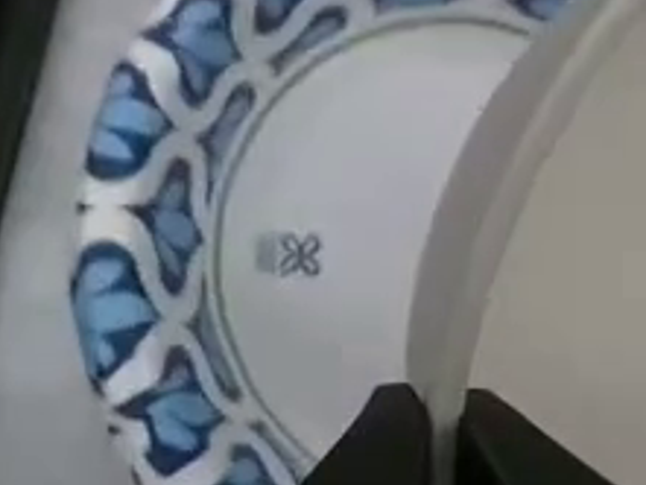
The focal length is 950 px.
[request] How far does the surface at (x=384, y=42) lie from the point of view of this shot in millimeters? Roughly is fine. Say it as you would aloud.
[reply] two hundred forty-eight millimetres
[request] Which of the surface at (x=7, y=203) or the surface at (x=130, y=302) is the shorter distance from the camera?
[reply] the surface at (x=130, y=302)
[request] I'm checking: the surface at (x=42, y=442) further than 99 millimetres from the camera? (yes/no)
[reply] yes
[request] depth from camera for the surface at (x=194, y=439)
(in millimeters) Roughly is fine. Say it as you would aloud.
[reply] two hundred six millimetres
